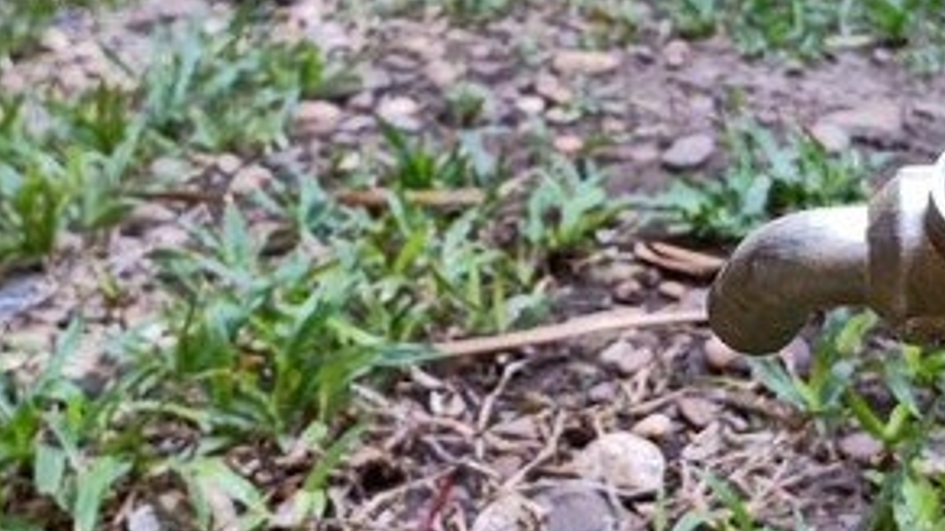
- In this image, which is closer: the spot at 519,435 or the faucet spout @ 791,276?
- the faucet spout @ 791,276
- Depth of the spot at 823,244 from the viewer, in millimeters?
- 356 millimeters
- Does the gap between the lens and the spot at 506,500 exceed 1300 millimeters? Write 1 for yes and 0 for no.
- 0
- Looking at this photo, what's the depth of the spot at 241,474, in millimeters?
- 551 millimeters
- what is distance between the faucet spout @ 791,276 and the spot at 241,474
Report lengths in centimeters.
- 22.5 centimeters
